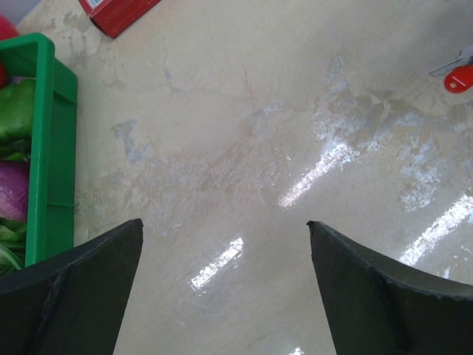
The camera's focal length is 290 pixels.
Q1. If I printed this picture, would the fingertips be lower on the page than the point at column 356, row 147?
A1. Yes.

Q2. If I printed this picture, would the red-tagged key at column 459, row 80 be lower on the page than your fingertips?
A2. No.

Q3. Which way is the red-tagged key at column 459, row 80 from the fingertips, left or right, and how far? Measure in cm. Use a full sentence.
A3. Measured left/right from the fingertips, the red-tagged key at column 459, row 80 sits 21.7 centimetres to the right.

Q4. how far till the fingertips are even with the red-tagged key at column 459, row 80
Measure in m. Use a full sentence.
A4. For the fingertips to be even with the red-tagged key at column 459, row 80, the arm must advance 0.168 metres.

